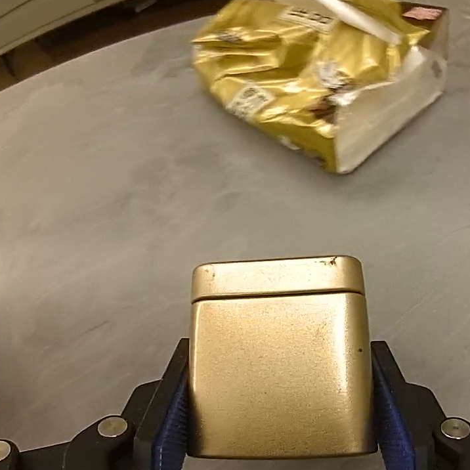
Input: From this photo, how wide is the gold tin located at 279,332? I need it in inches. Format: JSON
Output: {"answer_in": 1.8}
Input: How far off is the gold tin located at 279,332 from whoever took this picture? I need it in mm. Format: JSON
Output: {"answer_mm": 97}
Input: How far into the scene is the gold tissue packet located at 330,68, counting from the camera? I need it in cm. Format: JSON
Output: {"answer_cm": 18.6}
